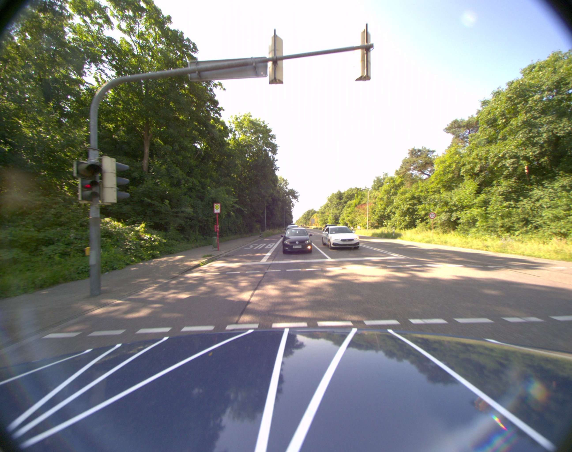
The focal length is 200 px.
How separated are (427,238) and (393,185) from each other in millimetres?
22264

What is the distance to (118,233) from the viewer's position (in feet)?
32.3

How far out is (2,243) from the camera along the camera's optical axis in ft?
23.3

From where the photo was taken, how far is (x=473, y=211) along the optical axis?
1752 centimetres

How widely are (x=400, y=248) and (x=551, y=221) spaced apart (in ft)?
33.6

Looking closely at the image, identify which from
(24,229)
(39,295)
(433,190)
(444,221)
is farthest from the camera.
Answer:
(433,190)

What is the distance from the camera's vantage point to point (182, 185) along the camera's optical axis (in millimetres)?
16613

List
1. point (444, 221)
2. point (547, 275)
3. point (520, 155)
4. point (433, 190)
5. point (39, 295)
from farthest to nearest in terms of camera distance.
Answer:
1. point (433, 190)
2. point (444, 221)
3. point (520, 155)
4. point (547, 275)
5. point (39, 295)

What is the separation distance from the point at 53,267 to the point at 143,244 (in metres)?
3.47

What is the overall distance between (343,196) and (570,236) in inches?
2642

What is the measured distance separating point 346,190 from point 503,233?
207ft

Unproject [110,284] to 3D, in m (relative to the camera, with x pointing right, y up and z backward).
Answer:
(-5.84, -1.84, -6.63)

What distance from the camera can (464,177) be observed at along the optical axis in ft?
82.7

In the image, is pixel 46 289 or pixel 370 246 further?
pixel 370 246

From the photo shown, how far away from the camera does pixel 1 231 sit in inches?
331

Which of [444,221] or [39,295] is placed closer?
[39,295]

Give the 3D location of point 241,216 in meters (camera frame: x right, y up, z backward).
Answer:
(-6.60, 1.63, -28.94)

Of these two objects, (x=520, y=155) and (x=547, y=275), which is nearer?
(x=547, y=275)

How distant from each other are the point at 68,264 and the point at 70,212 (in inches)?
171

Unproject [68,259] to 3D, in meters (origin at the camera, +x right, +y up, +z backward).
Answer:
(-8.65, -1.23, -7.95)

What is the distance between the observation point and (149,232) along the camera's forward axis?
1216 cm

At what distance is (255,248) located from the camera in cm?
1588

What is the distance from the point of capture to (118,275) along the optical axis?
7748 millimetres
